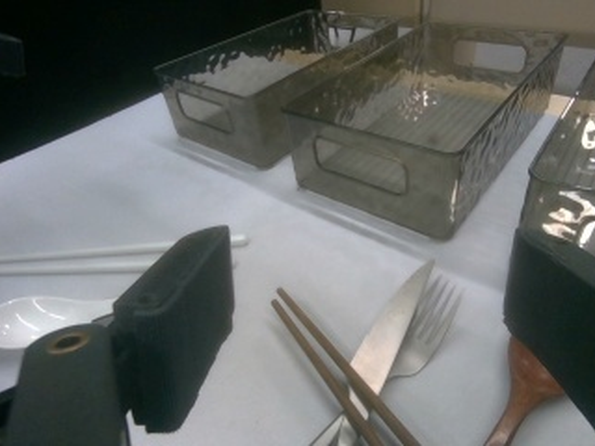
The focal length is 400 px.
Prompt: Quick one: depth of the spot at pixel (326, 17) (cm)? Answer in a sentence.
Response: It's roughly 55.8 cm from the lens.

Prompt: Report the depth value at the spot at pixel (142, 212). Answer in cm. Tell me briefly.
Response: 37.9 cm, roughly.

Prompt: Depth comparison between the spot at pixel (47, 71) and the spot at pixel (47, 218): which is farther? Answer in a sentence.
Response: It would be the spot at pixel (47, 71).

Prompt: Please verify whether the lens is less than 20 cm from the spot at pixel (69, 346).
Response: yes

